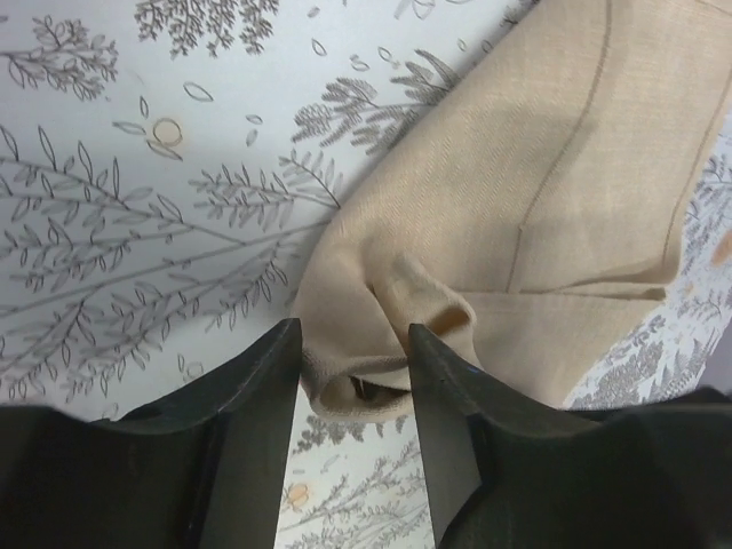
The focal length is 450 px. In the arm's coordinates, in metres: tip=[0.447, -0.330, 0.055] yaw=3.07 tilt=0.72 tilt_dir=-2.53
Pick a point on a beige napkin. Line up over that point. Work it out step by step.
Beige napkin: pixel (515, 229)
Going straight down, the gripper lands at: (330, 314)
Offset right in the image ≈ 0.105 m
Offset up in the image ≈ 0.011 m
Image right, in the arm's axes = (cos(yaw), sin(yaw)) = (cos(3.07), sin(3.07)) = (-0.997, 0.072)
Image up, in the arm's axes = (-sin(yaw), cos(yaw)) = (-0.072, -0.997)
Move = offset right · image right + offset up · image up = 0.105 · (-0.997, 0.072) + 0.011 · (-0.072, -0.997) = (-0.105, -0.003) m
Goal = tip + move = (0.447, -0.330) + (-0.105, -0.003) = (0.342, -0.333) m
Distance to move = √((-0.105)² + (-0.003)²) = 0.105 m
Lined up before moving (within 0.02 m)? 0.105 ≥ 0.02, so no
